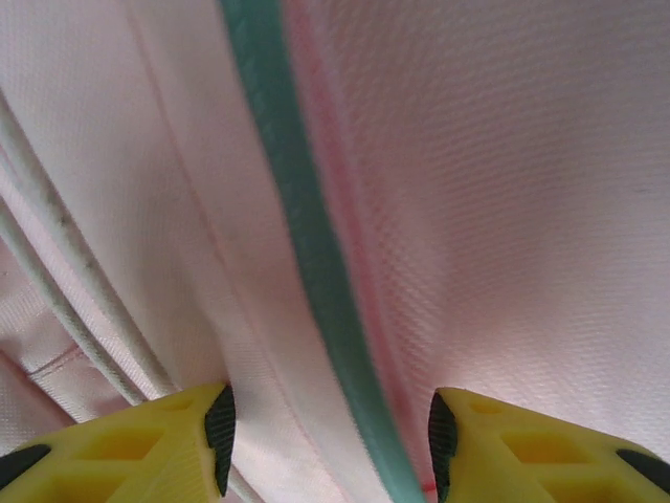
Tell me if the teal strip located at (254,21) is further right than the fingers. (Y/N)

N

